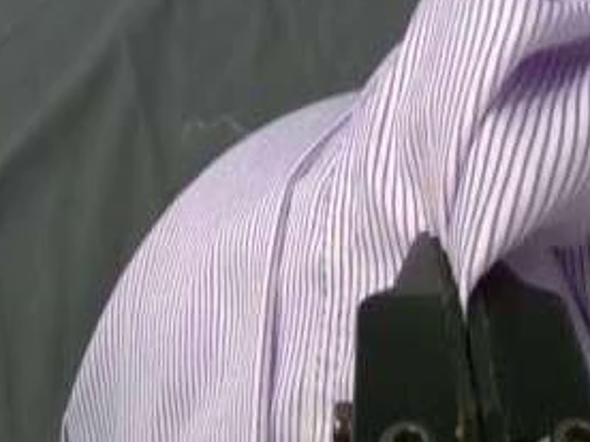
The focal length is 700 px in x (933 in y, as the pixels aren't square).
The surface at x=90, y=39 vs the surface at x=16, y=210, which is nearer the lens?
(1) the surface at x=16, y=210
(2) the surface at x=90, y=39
1
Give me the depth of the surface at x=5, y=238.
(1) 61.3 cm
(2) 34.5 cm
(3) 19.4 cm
2
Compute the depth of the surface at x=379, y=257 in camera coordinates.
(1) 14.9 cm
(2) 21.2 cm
1
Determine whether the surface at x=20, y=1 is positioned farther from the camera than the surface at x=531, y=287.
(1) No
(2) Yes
2
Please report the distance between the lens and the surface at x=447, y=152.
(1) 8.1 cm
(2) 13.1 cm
2
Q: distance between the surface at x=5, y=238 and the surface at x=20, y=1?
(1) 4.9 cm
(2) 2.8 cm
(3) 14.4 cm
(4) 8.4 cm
3
